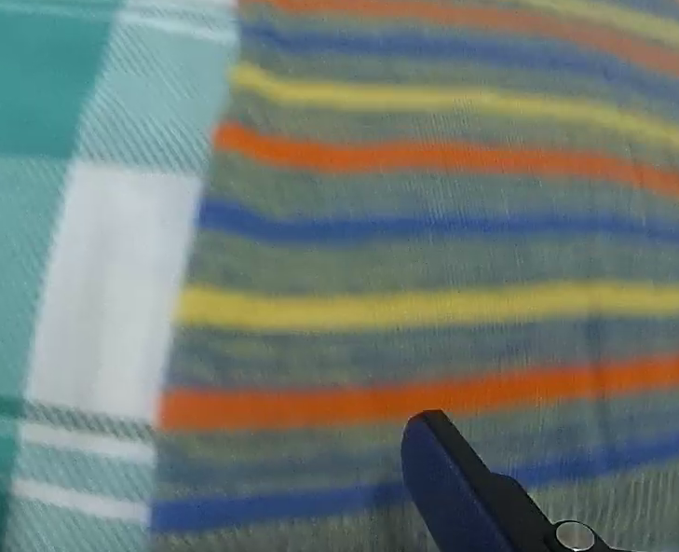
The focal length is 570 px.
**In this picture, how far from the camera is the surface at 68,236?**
15.1 cm

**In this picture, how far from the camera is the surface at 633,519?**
15.3 cm

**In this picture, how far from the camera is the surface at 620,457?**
15.7 cm

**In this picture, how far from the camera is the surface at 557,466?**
15.4 cm

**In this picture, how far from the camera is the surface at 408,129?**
19.2 cm

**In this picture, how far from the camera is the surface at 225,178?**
16.8 cm

